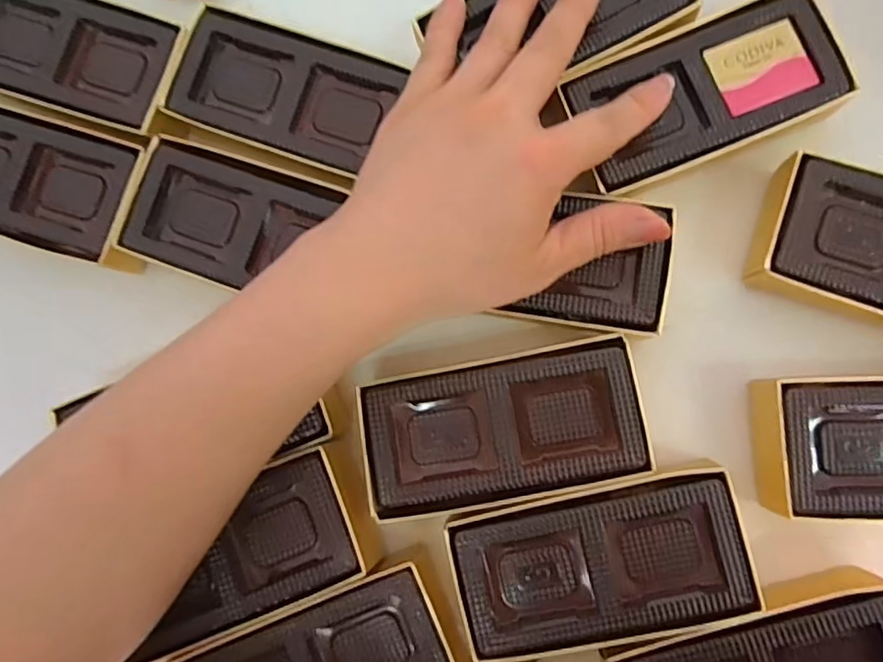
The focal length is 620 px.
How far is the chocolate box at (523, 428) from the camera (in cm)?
26.7
